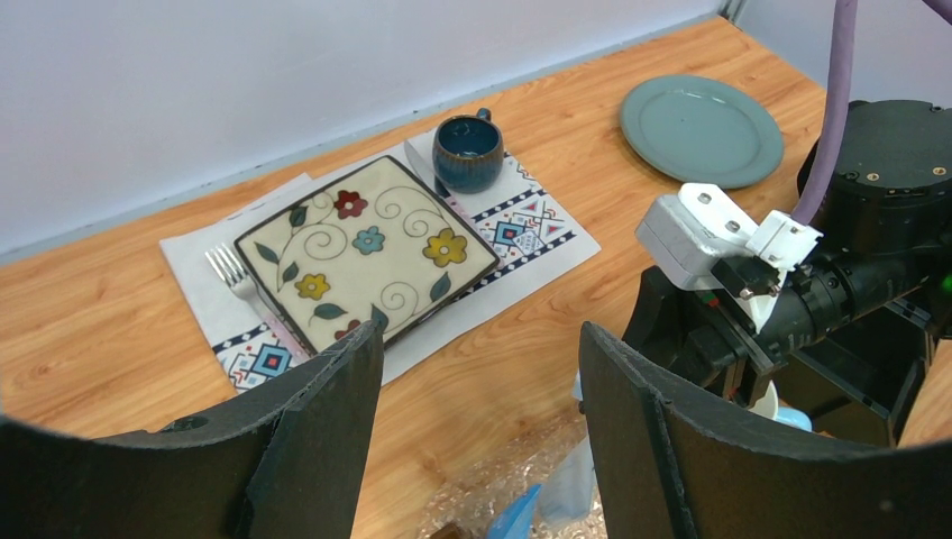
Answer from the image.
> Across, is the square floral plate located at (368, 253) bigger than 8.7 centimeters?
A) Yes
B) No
A
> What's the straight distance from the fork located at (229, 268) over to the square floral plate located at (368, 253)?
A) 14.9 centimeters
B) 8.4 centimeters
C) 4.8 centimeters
A
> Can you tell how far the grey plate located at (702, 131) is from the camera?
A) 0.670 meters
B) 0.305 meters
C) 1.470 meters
A
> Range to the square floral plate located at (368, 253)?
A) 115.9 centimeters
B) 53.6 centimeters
B
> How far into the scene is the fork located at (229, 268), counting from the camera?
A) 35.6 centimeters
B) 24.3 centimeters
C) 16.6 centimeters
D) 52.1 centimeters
D
